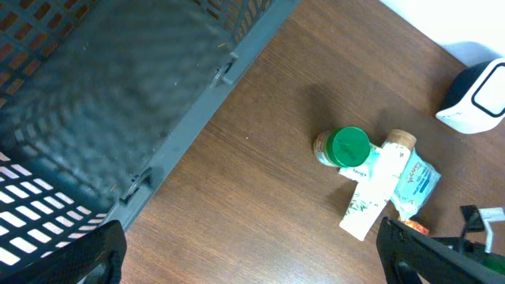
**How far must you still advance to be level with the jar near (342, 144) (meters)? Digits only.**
0.292

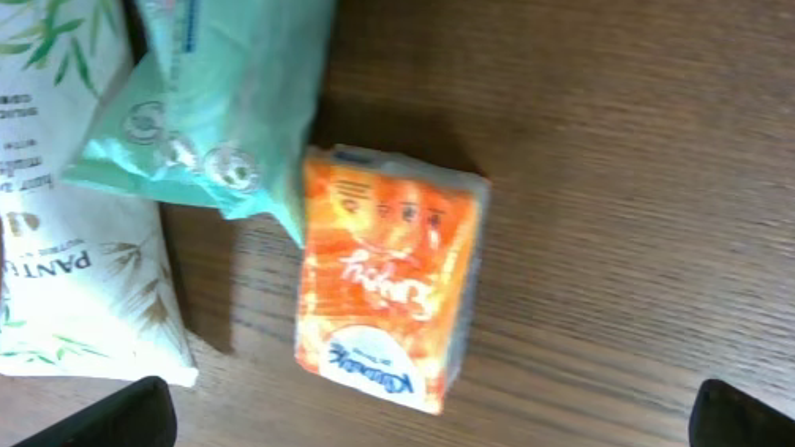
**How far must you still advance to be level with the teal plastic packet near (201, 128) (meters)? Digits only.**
0.054

